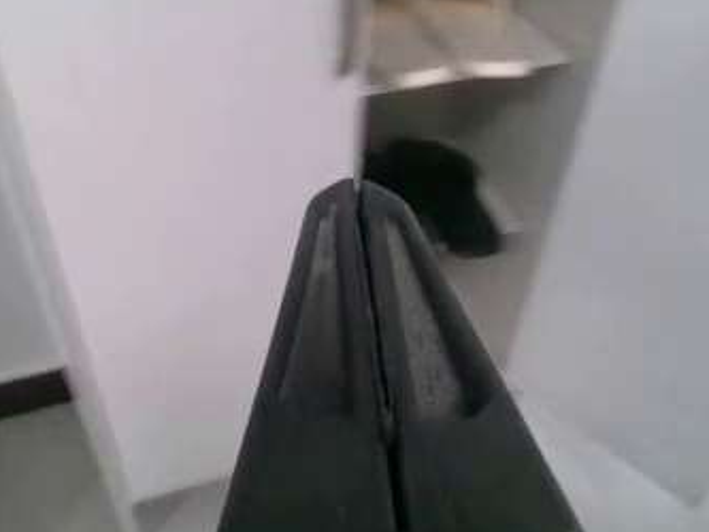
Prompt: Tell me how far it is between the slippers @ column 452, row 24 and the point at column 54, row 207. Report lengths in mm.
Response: 362 millimeters

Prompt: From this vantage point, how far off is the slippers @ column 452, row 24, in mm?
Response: 604 millimeters

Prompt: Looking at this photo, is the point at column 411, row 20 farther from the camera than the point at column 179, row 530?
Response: nope

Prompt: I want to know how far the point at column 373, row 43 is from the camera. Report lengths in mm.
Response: 572 millimeters

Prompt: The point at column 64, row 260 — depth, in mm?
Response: 517 millimeters

